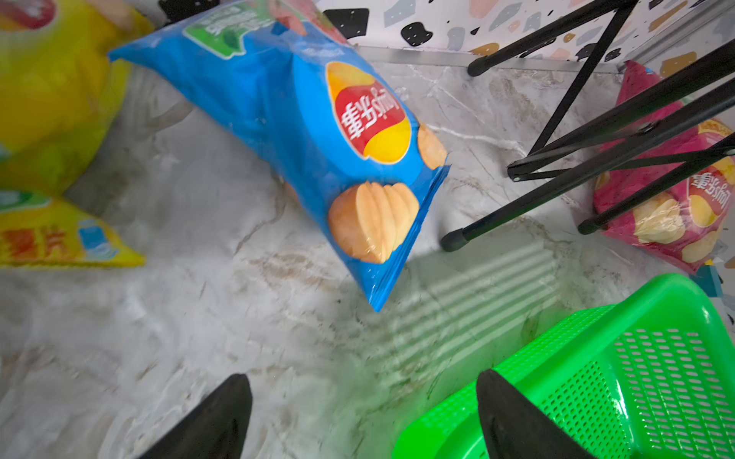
Q1. If you had to move the green basket at (629, 373) by hand to line it up with the gripper, which sideways direction in the image would you move it? Format: JSON
A1. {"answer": "left"}

Q2. Should the gripper move right or left so that it ends up farther from the blue chip bag at (258, 59)? Format: JSON
A2. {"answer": "right"}

Q3. To reach where the green basket at (629, 373) sits, must the blue chip bag at (258, 59) move closer to the camera or farther from the camera? Format: JSON
A3. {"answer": "farther"}

Q4. Judging by the image, which way, down or up, should the green basket at (629, 373) go to reach the blue chip bag at (258, 59)? Format: JSON
A4. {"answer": "up"}

